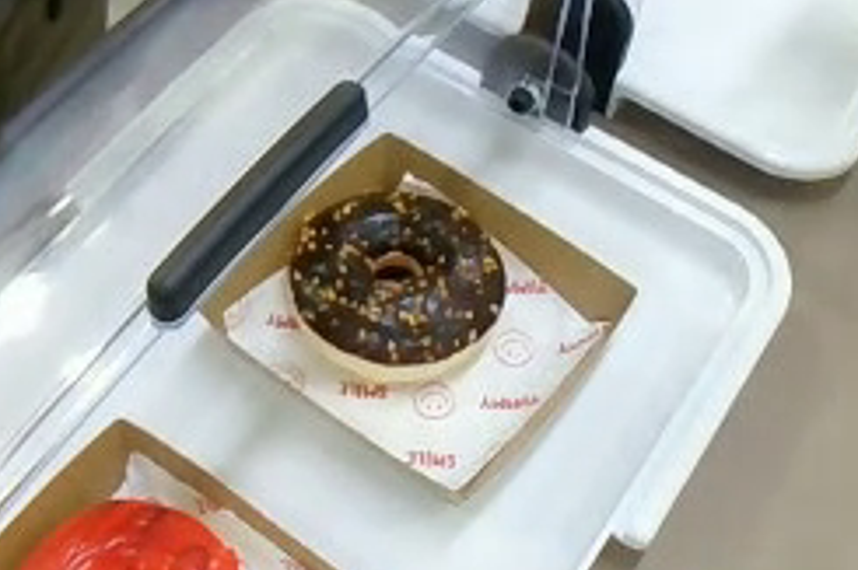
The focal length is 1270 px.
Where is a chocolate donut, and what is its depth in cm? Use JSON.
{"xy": [393, 274], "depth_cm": 52.8}
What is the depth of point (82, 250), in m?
0.35
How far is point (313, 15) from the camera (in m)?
0.41
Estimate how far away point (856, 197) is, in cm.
65.0
